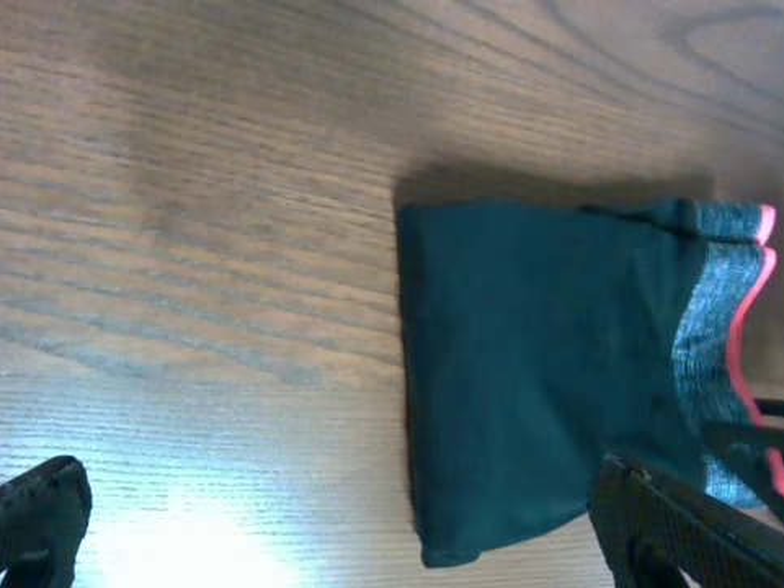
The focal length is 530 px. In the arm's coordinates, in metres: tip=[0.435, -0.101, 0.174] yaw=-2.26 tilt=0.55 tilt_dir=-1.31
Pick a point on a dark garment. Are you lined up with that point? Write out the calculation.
Dark garment: pixel (551, 293)
Spot straight below the gripper: (218, 354)
Gap right in the image ≈ 0.192 m
Gap up in the image ≈ 0.033 m
Image right, in the arm's axes = (cos(yaw), sin(yaw)) = (cos(-2.26), sin(-2.26)) = (-0.636, -0.772)
Image up, in the arm's axes = (-sin(yaw), cos(yaw)) = (0.772, -0.636)
Move = gap right × image right + gap up × image up = 0.192 × (-0.636, -0.772) + 0.033 × (0.772, -0.636) = (-0.097, -0.169) m
Goal = tip + move = (0.435, -0.101) + (-0.097, -0.169) = (0.338, -0.270) m
Distance to move = √((-0.097)² + (-0.169)²) = 0.195 m
Lined up (within 0.02 m)? 0.195 ≥ 0.02, so no
